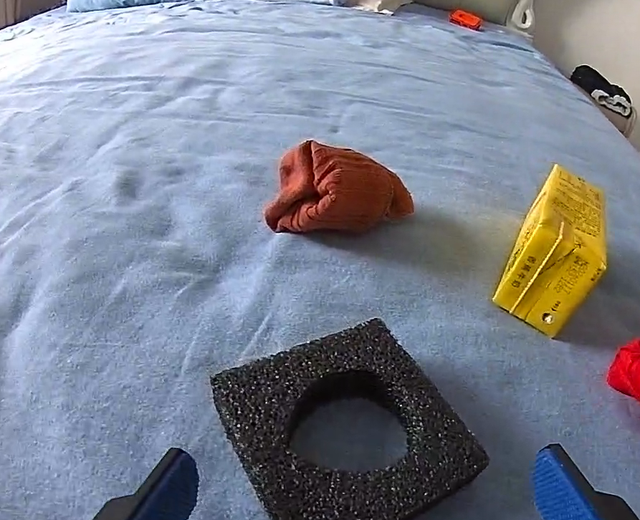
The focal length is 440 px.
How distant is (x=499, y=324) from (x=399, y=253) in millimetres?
64

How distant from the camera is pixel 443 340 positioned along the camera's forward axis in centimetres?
18.2

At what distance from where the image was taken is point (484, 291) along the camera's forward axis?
21.4 centimetres

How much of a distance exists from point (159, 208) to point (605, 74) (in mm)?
2098

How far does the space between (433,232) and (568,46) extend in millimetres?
1928

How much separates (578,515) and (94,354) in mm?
175

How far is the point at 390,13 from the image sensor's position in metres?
1.213

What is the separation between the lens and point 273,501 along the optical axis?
105 mm

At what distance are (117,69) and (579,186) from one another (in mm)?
547

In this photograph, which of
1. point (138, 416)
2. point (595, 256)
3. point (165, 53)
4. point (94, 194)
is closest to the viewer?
point (138, 416)

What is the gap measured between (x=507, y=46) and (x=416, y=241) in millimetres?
1195

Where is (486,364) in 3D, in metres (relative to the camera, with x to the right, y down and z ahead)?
(0.070, 0.043, 0.173)

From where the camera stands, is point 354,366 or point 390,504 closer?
point 390,504

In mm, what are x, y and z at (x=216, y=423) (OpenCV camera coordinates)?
(-37, 55, 142)

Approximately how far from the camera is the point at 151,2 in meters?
1.258

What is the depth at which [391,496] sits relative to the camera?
108mm

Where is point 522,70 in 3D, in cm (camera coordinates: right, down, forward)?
(41.9, -43.0, 82.7)

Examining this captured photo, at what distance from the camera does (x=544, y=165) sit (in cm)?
38.3

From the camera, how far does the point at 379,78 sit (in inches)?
20.57

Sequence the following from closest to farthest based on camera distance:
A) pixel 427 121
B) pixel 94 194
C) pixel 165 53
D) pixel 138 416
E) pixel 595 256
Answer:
pixel 138 416 → pixel 595 256 → pixel 94 194 → pixel 427 121 → pixel 165 53

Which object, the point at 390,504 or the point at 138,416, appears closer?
the point at 390,504

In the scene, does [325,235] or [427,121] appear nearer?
[325,235]

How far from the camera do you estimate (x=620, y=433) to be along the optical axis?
0.149m
